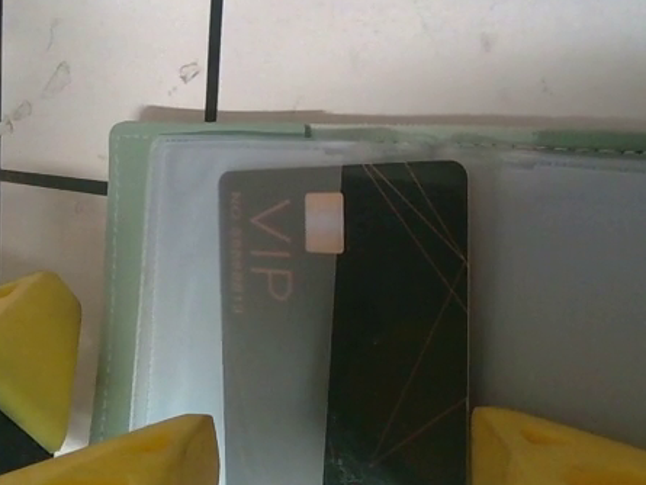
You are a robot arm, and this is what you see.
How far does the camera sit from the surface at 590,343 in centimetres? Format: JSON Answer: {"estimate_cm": 8.6}
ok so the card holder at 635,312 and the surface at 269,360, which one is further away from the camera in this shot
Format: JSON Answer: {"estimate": "surface at 269,360"}
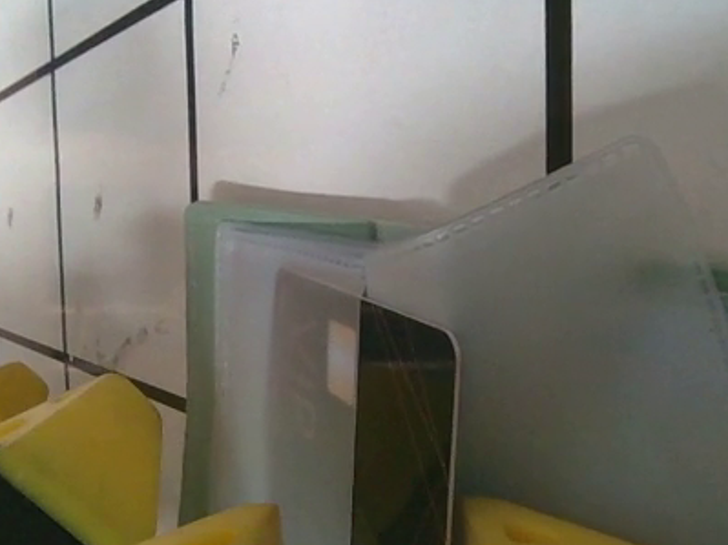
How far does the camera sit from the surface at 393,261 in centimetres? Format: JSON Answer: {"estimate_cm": 10.2}
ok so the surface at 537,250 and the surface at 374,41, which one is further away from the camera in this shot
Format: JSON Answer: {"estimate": "surface at 374,41"}
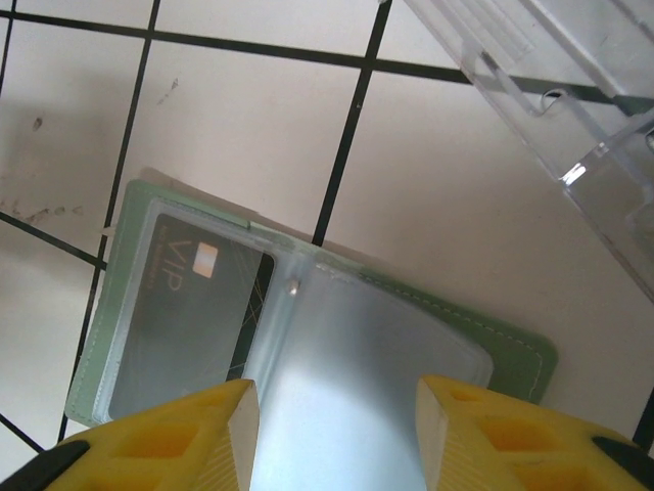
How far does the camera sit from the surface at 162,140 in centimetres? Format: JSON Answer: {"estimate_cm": 16.3}
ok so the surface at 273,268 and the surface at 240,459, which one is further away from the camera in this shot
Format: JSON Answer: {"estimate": "surface at 273,268"}
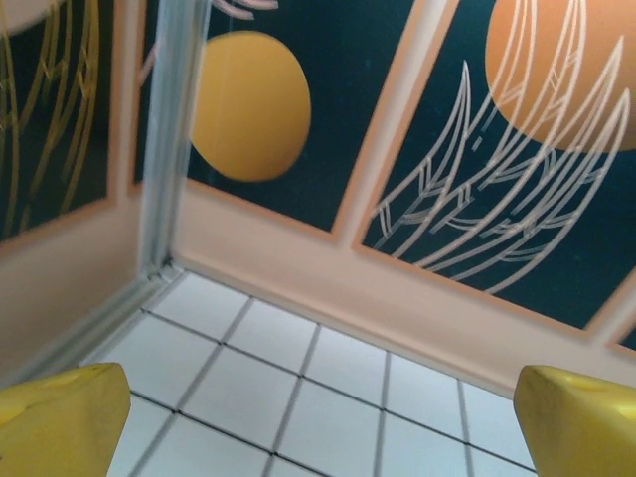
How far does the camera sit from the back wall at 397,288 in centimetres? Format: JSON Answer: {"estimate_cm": 53.6}
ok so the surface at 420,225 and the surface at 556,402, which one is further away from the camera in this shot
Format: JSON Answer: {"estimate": "surface at 420,225"}
